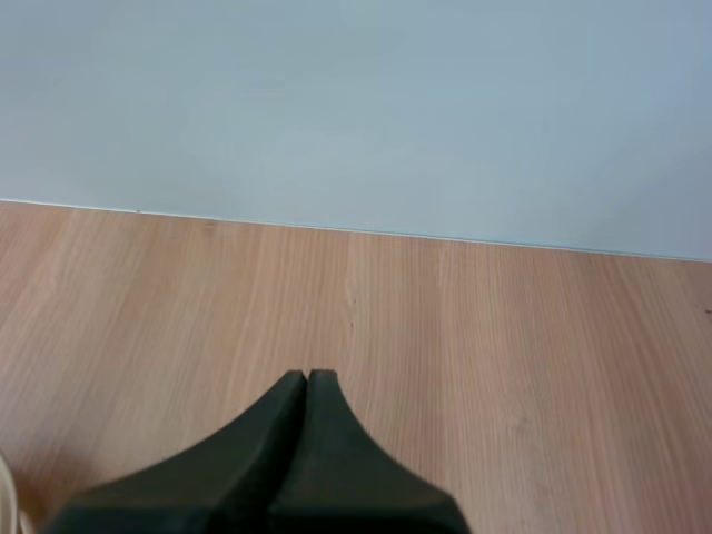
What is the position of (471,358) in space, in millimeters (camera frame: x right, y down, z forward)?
(89, 70, 343)

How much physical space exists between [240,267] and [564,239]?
11.65 inches

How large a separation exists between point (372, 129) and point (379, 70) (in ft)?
0.153

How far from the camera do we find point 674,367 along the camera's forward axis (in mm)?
345

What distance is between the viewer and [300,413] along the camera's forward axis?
0.325 ft

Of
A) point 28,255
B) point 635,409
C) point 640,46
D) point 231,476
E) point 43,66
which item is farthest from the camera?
point 28,255

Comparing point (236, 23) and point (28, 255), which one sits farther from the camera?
point (28, 255)

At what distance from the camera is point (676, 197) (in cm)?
34.4

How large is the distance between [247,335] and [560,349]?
0.254m

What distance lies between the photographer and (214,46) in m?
0.265

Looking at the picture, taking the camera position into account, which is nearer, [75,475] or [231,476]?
[231,476]

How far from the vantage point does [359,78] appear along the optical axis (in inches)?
10.89

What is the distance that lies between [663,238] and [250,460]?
0.436 m

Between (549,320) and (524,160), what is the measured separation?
0.447ft

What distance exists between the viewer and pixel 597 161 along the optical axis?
320 millimetres

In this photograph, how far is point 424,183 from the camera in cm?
35.1

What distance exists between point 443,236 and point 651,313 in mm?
191

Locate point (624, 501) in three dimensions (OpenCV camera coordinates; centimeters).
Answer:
(18.1, 15.7, 29.1)

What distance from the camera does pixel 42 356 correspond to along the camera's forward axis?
1.083ft

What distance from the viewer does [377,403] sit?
12.63 inches

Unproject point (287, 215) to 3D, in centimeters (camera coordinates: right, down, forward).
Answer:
(-6.5, -5.2, 39.7)

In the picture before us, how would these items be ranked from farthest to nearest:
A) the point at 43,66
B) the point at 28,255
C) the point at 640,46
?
the point at 28,255 > the point at 43,66 > the point at 640,46

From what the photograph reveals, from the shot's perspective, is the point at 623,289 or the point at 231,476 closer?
the point at 231,476
